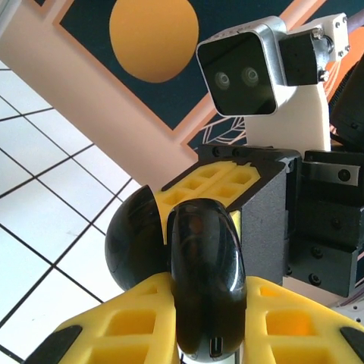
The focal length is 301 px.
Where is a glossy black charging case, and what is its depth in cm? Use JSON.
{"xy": [207, 265], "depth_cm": 7.7}
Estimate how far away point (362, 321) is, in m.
0.39
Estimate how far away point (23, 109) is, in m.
0.50
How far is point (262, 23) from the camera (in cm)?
13.4
